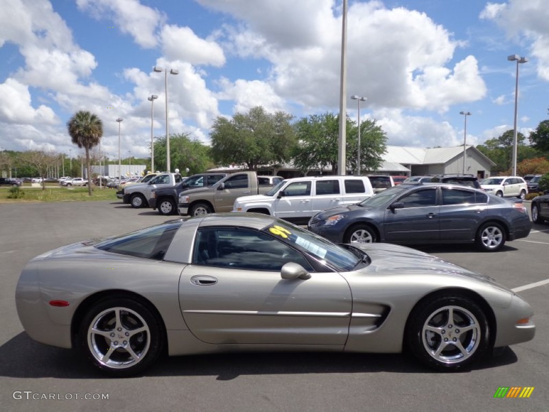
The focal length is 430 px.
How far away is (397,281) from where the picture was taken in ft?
12.0

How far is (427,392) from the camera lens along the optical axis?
3.29 m

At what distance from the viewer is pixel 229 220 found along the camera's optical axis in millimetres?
4078

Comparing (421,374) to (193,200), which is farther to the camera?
(193,200)

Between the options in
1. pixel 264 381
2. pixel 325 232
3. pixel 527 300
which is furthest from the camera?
pixel 325 232

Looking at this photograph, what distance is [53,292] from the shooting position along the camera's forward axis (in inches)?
142

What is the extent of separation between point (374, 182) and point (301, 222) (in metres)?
13.8

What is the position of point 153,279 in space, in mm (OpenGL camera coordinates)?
(-1022, -621, -3590)

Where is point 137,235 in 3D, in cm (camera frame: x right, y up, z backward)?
(-135, -29, -419)

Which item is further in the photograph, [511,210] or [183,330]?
[511,210]

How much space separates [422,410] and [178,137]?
62709 mm

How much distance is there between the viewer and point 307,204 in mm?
12406

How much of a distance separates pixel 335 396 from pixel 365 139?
1584 inches

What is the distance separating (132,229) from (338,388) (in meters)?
11.3

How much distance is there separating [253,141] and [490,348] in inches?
1583

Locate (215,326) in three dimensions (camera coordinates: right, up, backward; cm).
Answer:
(-49, -100, -356)

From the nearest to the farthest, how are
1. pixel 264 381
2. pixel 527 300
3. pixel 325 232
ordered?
pixel 264 381 < pixel 527 300 < pixel 325 232

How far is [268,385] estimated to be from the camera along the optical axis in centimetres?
340

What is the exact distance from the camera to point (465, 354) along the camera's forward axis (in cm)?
365

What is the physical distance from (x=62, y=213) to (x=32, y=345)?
677 inches

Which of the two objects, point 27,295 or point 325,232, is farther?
point 325,232

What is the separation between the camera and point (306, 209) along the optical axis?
1241 cm

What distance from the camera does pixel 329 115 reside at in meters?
40.8
